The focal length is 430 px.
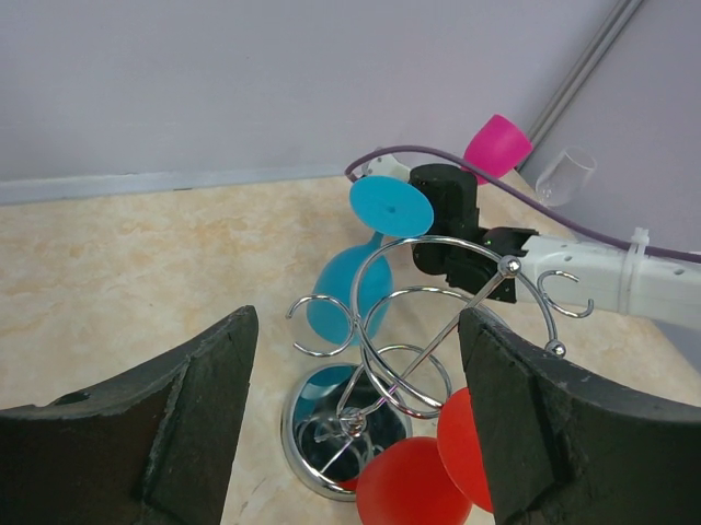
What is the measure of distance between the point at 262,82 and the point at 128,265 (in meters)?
0.297

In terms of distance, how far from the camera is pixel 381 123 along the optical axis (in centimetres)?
73.1

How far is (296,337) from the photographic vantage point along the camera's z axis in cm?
53.0

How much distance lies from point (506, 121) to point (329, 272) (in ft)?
1.199

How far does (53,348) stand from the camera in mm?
438

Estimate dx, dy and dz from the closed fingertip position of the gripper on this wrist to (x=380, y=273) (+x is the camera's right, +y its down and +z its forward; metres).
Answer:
(0.022, -0.009, 0.261)

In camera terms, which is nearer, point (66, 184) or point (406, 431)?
point (406, 431)

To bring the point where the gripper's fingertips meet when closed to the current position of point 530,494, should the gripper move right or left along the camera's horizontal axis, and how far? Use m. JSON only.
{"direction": "right", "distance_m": 0.035}

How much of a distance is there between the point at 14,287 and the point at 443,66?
66.1cm

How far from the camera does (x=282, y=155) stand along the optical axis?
0.697 metres

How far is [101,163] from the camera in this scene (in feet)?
1.884

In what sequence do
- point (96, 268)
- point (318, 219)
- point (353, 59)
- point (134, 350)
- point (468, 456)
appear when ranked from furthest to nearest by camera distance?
point (318, 219) → point (353, 59) → point (96, 268) → point (134, 350) → point (468, 456)

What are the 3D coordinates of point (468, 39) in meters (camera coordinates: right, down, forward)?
(0.176, -0.351, 0.666)

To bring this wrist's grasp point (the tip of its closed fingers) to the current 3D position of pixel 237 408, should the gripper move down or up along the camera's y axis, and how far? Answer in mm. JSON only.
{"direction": "down", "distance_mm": 24}

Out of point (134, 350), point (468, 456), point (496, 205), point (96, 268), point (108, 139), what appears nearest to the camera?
point (468, 456)

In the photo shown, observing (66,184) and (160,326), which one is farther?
(66,184)

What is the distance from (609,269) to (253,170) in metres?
0.522

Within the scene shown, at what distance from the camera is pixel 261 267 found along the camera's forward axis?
0.581 m

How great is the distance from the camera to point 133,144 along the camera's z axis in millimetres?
573

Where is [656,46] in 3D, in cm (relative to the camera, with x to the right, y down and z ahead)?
(51.2, -37.0, 72.1)

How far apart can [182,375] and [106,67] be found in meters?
0.527

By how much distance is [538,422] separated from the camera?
0.274ft

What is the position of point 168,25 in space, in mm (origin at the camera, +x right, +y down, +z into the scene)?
(-211, -267, 475)

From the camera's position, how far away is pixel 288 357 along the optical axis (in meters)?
0.509

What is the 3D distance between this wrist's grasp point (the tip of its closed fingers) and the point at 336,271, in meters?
0.272

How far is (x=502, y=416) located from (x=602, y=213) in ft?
2.902

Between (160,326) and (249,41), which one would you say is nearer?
(160,326)
